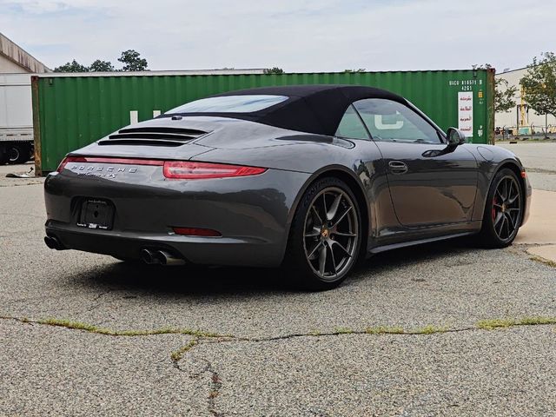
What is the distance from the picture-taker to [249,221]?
4043 millimetres

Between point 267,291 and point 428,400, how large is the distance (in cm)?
192

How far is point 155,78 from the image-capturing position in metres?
18.6

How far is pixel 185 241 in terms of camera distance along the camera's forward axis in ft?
13.0

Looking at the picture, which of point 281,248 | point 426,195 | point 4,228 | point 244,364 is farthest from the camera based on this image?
point 4,228

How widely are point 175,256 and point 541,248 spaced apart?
342 centimetres

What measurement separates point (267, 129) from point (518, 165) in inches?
109

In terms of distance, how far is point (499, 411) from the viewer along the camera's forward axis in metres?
2.52

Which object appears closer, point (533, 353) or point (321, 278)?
point (533, 353)

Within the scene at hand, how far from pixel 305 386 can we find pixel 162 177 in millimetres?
1655

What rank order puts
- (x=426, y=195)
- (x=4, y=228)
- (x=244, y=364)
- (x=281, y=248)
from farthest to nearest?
(x=4, y=228), (x=426, y=195), (x=281, y=248), (x=244, y=364)

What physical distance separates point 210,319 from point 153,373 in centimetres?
88

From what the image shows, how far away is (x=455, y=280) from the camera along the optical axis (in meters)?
4.78

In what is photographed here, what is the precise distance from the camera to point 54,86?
1883cm

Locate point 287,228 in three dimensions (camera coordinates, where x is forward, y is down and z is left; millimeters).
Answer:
(4148, 116, -52)

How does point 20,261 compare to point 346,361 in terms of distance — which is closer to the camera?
point 346,361

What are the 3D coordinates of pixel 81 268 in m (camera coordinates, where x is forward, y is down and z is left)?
(5.21, 0.43, 1.41)

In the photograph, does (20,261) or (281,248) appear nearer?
(281,248)

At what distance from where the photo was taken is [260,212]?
405 cm

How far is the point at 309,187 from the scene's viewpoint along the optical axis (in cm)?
430

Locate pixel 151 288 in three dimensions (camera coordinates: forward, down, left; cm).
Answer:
(450, 50, 78)

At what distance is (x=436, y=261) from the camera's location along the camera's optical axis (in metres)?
5.53

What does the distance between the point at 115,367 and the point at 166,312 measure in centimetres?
93
